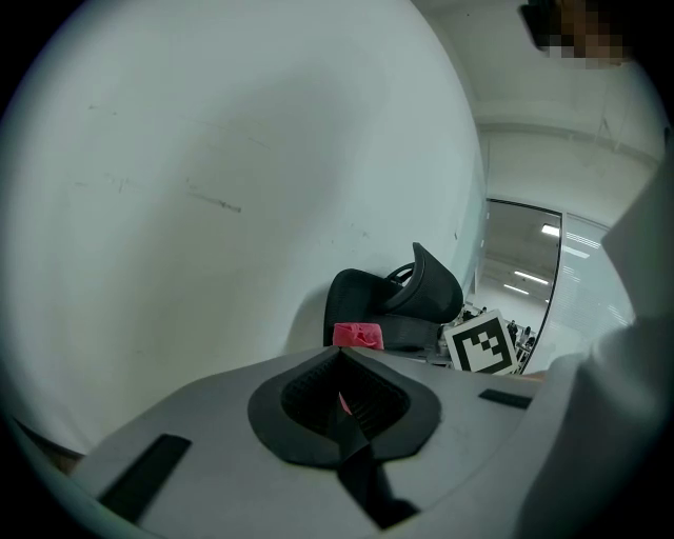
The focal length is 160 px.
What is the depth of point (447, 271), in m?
0.430
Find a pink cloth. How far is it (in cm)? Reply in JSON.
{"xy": [358, 336], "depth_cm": 20.9}
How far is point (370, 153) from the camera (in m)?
0.309
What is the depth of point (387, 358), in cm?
8.5
